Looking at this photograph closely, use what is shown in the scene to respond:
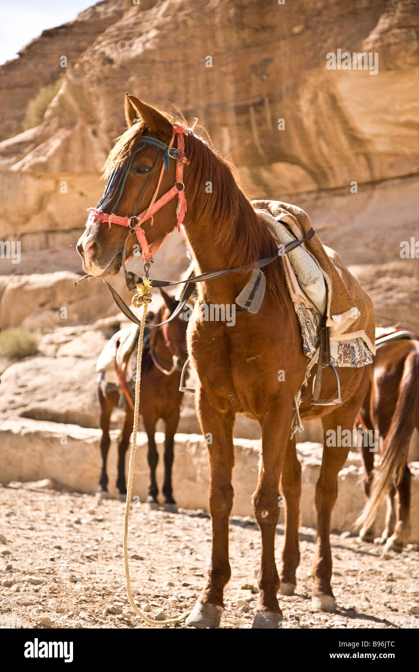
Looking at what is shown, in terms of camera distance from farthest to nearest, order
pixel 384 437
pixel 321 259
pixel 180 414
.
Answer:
1. pixel 180 414
2. pixel 384 437
3. pixel 321 259

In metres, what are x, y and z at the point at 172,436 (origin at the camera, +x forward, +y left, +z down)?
(9.07, 0.53, 1.43)

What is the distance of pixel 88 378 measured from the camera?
12.6 m

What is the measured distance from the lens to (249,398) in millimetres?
3742

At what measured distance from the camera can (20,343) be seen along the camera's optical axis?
1501 cm

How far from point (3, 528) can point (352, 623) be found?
3.76 meters

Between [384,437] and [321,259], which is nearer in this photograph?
[321,259]

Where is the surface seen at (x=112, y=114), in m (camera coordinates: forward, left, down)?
(15.52, 2.36, -5.36)

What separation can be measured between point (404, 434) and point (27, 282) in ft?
42.8

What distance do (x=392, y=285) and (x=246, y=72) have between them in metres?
5.75

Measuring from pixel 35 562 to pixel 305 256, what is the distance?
3.14 metres

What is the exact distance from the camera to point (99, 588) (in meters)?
4.50

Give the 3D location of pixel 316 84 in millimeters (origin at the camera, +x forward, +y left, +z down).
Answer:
(13234, -2200, -5192)

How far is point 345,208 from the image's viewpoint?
14.3 m

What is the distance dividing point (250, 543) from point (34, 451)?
4654 millimetres

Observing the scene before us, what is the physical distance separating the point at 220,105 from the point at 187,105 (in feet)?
2.58

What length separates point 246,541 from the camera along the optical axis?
7.32m

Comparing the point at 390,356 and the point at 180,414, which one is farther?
the point at 180,414

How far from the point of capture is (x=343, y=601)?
502cm

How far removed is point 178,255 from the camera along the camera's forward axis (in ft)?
51.2

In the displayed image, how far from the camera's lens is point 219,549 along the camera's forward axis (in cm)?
390

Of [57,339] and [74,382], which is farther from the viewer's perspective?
[57,339]

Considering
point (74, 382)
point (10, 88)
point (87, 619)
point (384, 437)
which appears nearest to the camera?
point (87, 619)
